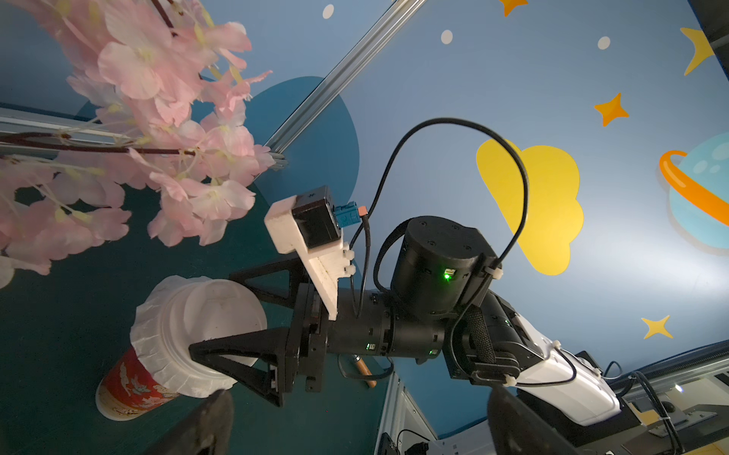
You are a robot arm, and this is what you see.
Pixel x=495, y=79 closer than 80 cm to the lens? Yes.
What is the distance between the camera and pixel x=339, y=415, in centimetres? Roughly 53 cm.
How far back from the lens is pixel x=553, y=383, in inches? Roughly 10 in.
